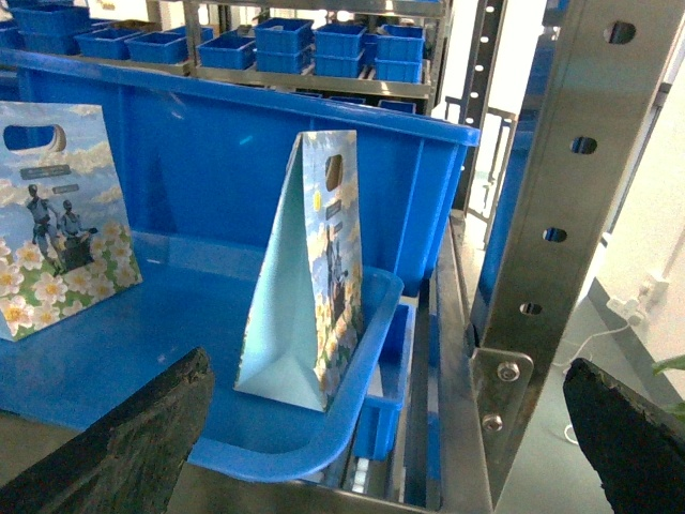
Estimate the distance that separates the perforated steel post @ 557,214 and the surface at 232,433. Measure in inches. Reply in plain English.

Between the perforated steel post @ 557,214 and the surface at 232,433, the distance is 8 inches.

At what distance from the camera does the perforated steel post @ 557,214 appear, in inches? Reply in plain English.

The depth of the perforated steel post @ 557,214 is 9 inches.

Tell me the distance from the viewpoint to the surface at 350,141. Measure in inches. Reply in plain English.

In this image, the depth of the surface at 350,141 is roughly 12 inches.

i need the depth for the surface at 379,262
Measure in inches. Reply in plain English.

The camera depth at the surface at 379,262 is 17 inches.

